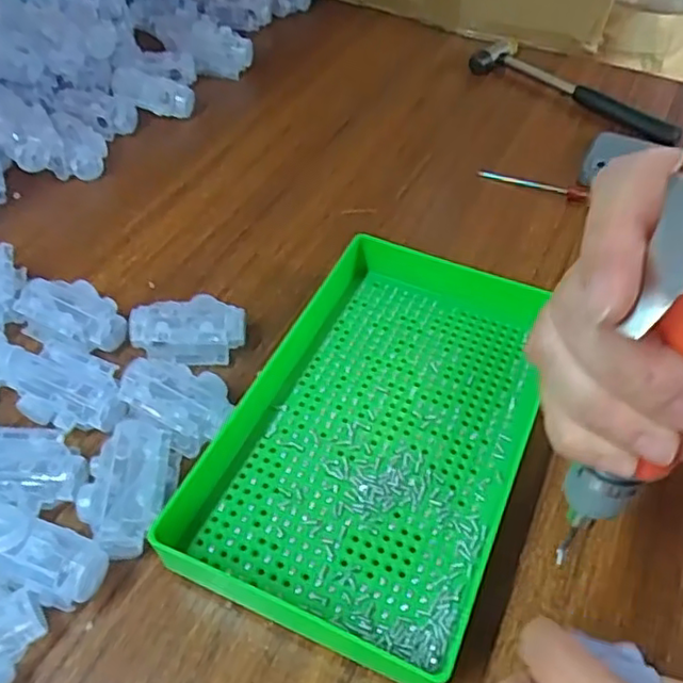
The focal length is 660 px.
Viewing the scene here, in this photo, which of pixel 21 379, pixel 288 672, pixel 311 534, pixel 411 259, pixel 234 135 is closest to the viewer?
pixel 288 672

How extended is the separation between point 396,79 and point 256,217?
25.8 cm

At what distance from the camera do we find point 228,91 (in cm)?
64.1

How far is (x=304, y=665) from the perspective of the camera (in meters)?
0.31

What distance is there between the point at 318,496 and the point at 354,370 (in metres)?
0.09

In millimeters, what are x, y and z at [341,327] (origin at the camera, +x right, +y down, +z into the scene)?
(0, -9, 429)

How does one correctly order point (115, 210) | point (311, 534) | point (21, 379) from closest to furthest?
point (311, 534)
point (21, 379)
point (115, 210)

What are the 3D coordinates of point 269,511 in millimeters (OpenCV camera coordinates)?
(-38, 89, 344)

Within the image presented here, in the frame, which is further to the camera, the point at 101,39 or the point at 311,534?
the point at 101,39

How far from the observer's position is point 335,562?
12.87 inches

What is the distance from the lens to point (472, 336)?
1.407 feet

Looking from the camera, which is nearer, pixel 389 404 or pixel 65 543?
pixel 65 543

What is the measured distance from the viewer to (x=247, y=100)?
634mm

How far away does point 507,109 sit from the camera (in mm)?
634

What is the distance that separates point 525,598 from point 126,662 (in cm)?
19.4

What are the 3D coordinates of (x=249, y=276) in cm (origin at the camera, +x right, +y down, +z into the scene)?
(-6.5, -4.6, 47.7)

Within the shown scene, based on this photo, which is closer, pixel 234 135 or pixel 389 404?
pixel 389 404

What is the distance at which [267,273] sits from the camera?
0.48 meters

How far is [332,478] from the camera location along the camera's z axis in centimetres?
35.5

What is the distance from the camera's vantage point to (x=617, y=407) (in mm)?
192

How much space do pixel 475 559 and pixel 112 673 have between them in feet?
0.59

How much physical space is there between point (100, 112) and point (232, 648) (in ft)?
1.46

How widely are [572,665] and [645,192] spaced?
15.1 centimetres
